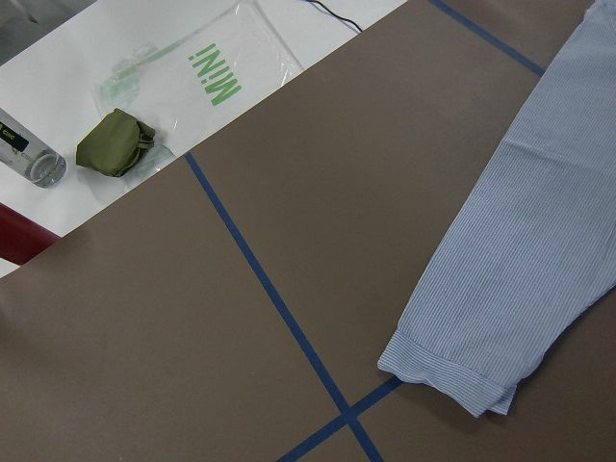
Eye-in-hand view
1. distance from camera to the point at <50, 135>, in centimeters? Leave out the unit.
87.1
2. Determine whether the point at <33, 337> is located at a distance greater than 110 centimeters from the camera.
No.
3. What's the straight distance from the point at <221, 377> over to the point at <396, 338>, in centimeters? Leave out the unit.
18.3
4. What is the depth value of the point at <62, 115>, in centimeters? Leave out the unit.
88.8
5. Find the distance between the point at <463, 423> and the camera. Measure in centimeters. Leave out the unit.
38.9
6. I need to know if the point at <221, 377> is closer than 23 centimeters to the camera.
No.
